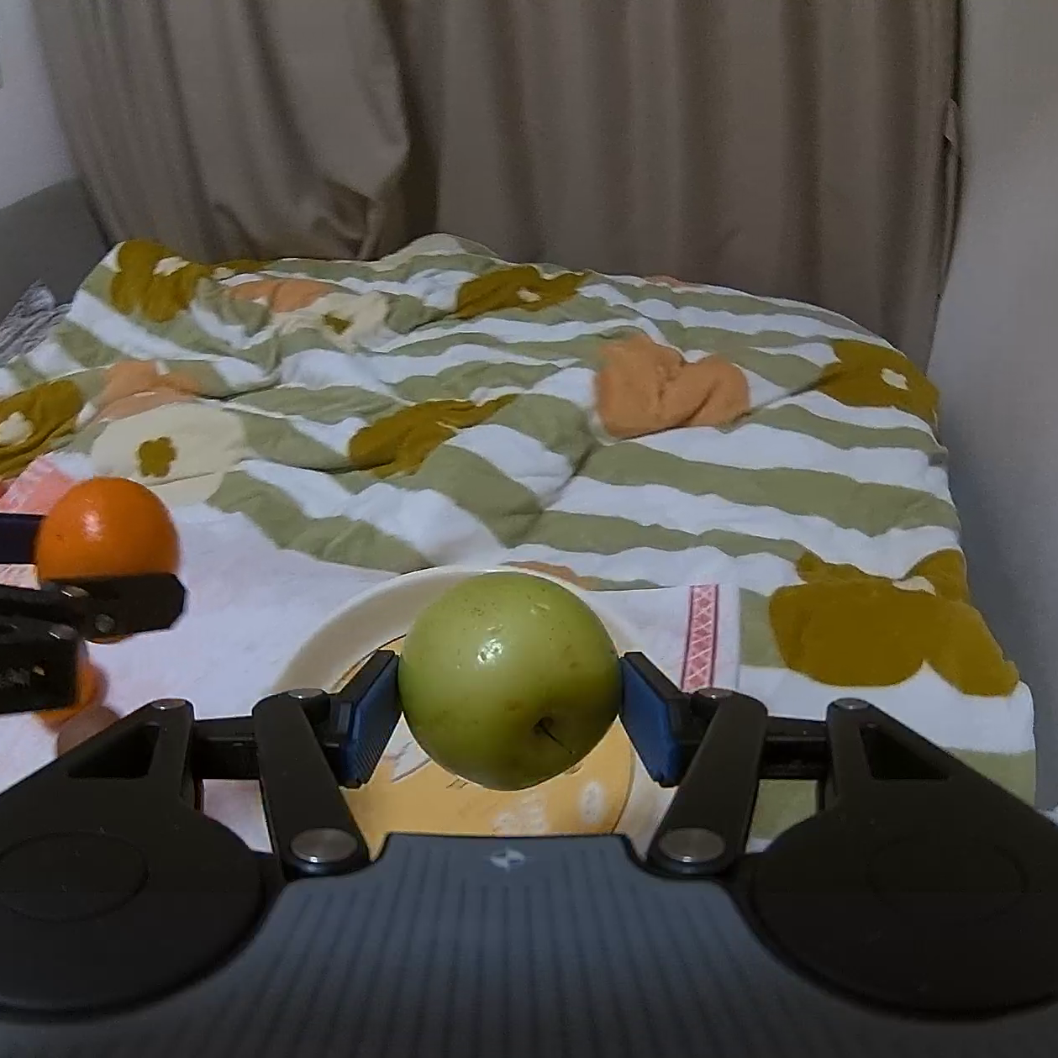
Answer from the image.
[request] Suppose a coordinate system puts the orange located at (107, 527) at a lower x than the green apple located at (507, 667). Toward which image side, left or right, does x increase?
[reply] right
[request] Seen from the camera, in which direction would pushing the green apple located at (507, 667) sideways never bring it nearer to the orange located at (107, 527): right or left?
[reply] right
